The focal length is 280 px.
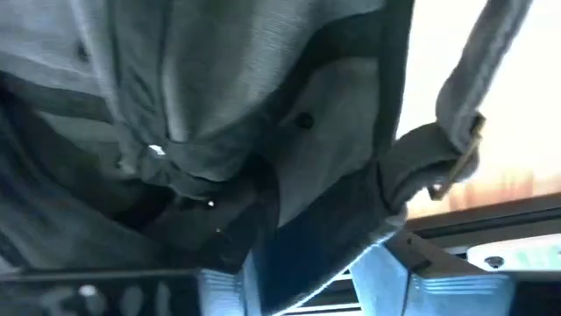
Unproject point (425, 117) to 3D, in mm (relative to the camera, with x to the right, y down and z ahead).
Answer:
(59, -18, 117)

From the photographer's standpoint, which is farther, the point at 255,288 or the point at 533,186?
the point at 533,186

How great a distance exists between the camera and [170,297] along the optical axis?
36 mm

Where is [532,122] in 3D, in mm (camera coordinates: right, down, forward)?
(100, -15, 112)

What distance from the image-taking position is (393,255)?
67mm

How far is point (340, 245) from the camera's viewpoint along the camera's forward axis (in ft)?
0.283

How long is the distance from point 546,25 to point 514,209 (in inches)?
3.52

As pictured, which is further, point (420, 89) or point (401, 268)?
point (420, 89)

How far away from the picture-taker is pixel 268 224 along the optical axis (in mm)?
92

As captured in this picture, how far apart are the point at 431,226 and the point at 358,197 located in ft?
0.312

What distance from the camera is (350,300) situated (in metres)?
0.183

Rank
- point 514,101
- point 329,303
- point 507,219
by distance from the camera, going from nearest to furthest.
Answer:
point 514,101, point 507,219, point 329,303

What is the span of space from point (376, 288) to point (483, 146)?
0.287 feet

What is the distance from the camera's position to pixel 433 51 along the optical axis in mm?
101

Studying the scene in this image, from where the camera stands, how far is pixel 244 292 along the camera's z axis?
6.2 centimetres

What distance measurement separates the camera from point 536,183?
13.0 centimetres

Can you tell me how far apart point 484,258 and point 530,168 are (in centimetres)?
5.9
